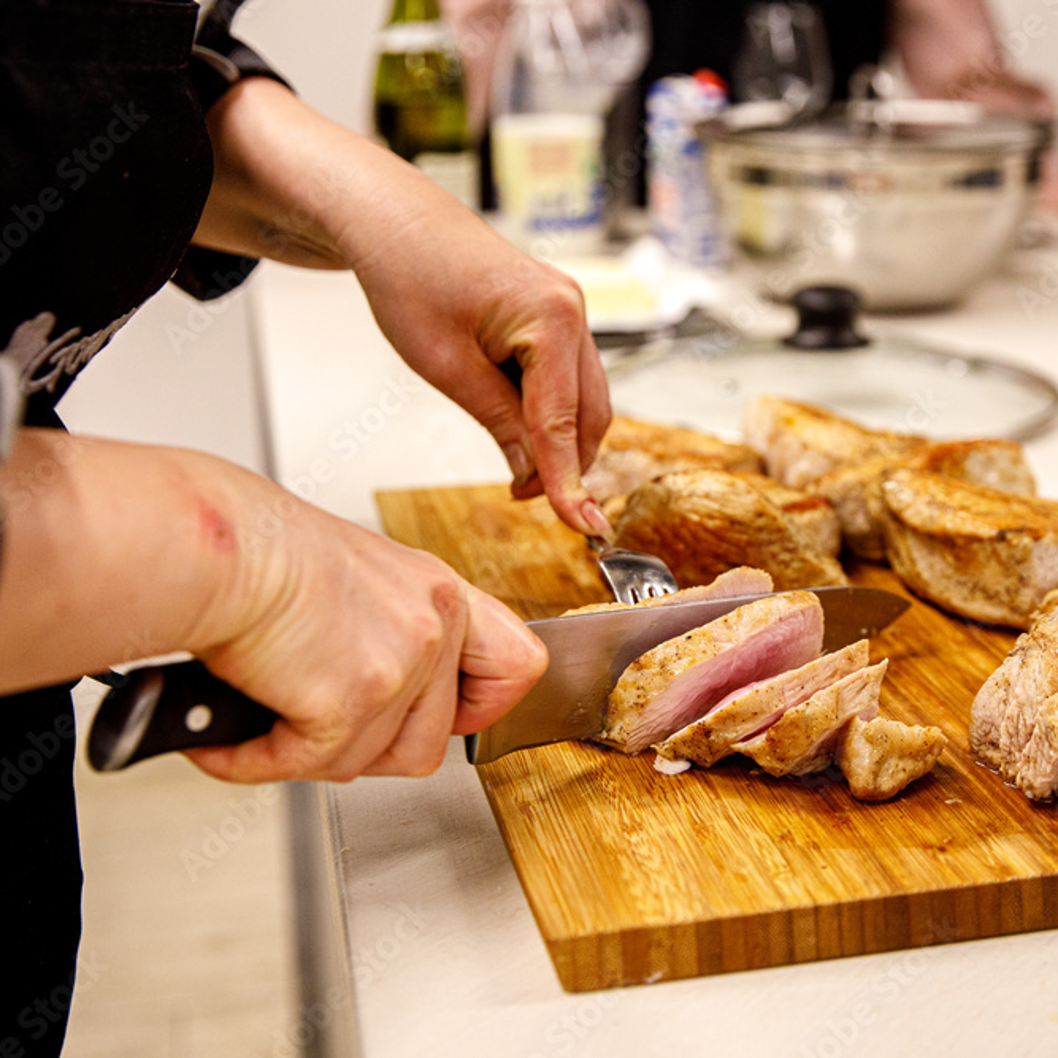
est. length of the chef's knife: 0.3 meters
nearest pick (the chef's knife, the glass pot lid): the chef's knife
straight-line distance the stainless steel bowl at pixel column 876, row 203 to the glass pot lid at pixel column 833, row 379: 0.2 meters
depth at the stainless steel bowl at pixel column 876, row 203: 1.4 meters
